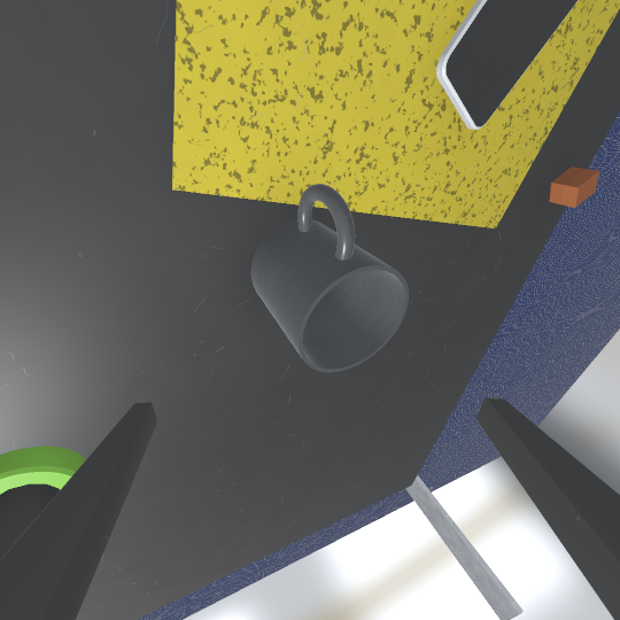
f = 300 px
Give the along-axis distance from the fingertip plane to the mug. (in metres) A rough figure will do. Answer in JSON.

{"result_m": 0.11}

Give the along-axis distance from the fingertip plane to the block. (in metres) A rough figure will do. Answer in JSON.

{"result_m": 0.28}

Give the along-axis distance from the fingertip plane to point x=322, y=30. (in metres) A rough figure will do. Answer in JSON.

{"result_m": 0.17}

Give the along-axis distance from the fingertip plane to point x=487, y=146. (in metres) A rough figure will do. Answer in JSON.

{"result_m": 0.25}

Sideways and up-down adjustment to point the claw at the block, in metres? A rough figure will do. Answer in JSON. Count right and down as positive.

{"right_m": 0.30, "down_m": -0.03}

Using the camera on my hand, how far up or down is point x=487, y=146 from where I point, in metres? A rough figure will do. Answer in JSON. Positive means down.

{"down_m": -0.07}

